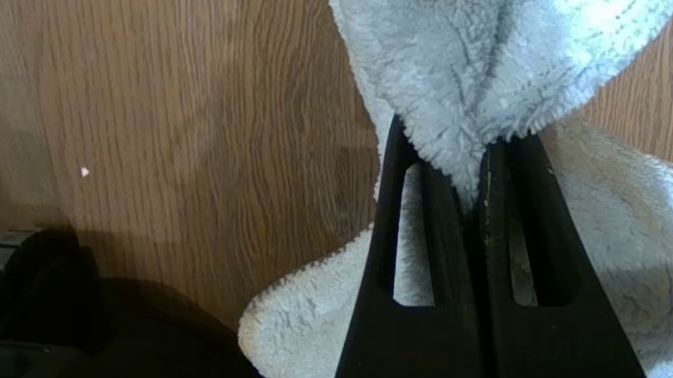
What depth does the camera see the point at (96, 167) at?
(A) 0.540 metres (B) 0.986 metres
(A) 0.540 metres
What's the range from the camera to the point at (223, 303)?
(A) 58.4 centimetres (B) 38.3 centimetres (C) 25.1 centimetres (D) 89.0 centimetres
(A) 58.4 centimetres
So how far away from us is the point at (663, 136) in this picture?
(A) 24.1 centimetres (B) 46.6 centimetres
(B) 46.6 centimetres
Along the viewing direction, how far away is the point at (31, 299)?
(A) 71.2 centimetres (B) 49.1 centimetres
(B) 49.1 centimetres
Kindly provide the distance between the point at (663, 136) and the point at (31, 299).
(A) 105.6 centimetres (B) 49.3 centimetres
(B) 49.3 centimetres
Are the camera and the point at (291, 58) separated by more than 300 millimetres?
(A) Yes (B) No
(A) Yes
